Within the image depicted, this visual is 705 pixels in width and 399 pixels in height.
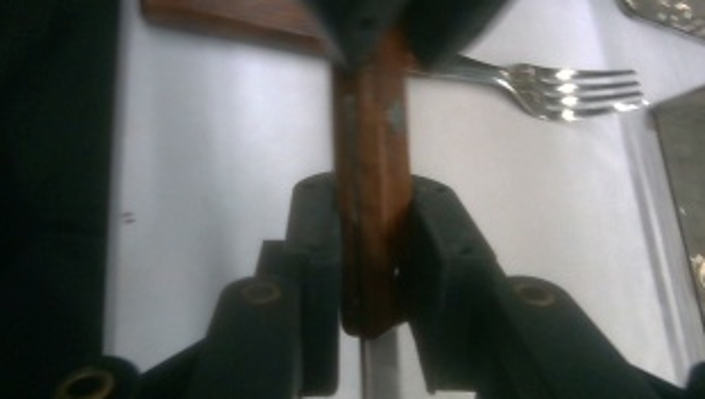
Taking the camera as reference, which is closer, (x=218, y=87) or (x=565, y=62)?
(x=218, y=87)

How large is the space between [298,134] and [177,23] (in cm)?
4.5

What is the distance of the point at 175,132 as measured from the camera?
12.5 centimetres

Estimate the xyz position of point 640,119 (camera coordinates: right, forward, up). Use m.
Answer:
(0.143, 0.250, 0.040)

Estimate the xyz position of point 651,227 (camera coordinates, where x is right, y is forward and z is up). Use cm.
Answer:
(13.7, 23.3, -1.3)

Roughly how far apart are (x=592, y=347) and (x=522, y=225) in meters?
0.14

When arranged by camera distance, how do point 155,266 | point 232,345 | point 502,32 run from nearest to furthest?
point 232,345
point 155,266
point 502,32

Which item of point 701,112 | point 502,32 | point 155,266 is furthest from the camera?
point 701,112

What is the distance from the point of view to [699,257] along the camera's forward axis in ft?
0.76

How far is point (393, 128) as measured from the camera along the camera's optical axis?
0.253ft

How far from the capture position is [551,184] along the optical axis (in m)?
0.20

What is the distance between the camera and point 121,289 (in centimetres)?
11.1

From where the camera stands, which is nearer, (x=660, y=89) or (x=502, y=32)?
(x=502, y=32)

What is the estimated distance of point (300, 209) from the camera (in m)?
0.08

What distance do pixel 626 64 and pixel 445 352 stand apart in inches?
9.58

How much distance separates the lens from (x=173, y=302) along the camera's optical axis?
11.7cm

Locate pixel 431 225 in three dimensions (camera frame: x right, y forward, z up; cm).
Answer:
(1.1, 7.2, -0.4)

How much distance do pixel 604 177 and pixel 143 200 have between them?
19.3 centimetres

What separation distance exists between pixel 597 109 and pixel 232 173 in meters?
0.18

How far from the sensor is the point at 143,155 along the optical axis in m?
0.12

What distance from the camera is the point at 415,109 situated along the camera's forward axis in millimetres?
172
